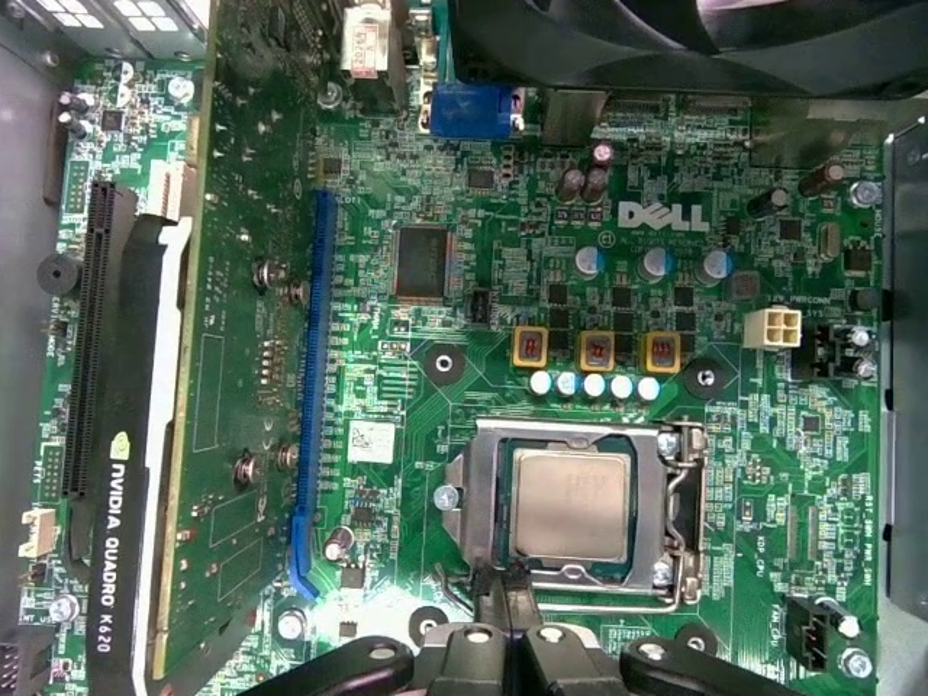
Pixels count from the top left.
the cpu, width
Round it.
About 3 cm.
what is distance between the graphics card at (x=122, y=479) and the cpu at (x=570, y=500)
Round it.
About 11 cm.
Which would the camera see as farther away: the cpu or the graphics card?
The cpu.
